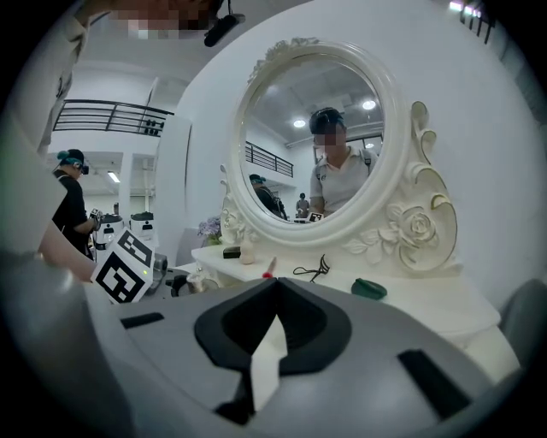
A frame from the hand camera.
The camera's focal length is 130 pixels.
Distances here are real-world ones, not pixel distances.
Prompt: How long would a straight line from the spot at (238, 104) to the spot at (302, 265) be?
Response: 59.7 cm.

Prompt: Guess how far the spot at (239, 188) is from the lens.
Response: 40.9 cm.

Prompt: I'm checking: the spot at (341, 109) further than 10 cm from the camera?
Response: Yep.

Prompt: depth of the spot at (302, 265)
Response: 27.7 cm.

